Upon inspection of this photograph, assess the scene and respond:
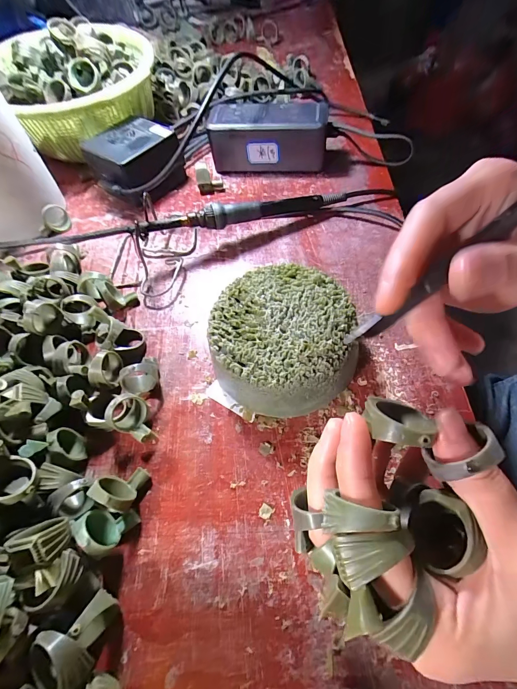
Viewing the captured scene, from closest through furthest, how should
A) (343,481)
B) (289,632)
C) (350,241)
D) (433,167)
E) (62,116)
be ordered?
1. (343,481)
2. (289,632)
3. (350,241)
4. (62,116)
5. (433,167)

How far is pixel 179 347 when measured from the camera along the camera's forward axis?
26.5 centimetres

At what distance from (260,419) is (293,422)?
2.4 centimetres

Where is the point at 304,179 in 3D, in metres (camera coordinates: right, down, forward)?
(0.055, -0.189, 0.375)

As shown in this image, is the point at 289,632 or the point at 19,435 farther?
the point at 19,435

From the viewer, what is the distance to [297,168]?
376 mm

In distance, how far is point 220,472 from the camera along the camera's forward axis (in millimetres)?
205

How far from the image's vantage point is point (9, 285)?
0.29 metres

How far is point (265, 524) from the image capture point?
18.3 centimetres

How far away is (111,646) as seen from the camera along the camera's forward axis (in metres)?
0.16

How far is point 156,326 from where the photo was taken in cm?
28.0

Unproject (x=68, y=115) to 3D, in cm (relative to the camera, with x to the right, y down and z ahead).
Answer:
(-19.4, -23.5, 36.2)

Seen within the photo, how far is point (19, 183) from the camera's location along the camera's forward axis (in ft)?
1.07

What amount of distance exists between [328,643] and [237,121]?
1.466 ft

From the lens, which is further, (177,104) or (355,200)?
(177,104)

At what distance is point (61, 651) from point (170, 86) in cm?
57.0

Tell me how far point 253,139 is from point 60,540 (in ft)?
1.27

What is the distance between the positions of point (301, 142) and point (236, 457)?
1.088ft

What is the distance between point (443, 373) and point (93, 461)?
0.729ft

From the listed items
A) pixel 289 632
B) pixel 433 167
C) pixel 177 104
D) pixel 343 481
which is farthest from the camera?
pixel 433 167

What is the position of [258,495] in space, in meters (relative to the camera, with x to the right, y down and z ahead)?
(0.001, 0.096, 0.193)

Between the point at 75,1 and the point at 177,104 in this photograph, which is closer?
the point at 177,104

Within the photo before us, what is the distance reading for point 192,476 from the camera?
0.21m
